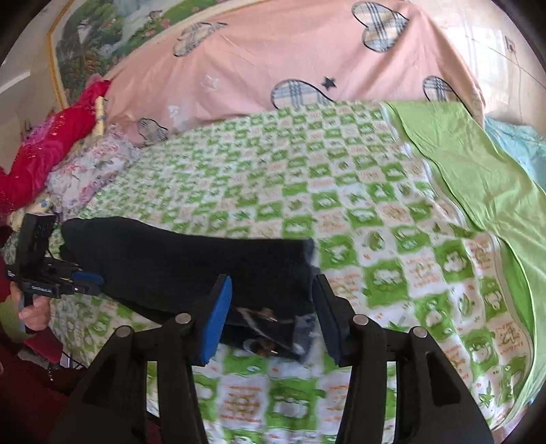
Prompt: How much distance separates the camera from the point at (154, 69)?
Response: 502mm or so.

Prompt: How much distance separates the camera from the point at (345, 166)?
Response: 333mm or so.

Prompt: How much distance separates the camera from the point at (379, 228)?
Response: 213mm or so.

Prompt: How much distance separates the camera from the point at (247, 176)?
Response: 421mm or so.

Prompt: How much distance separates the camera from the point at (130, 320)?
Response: 220mm or so.

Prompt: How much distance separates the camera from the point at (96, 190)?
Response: 589mm or so.

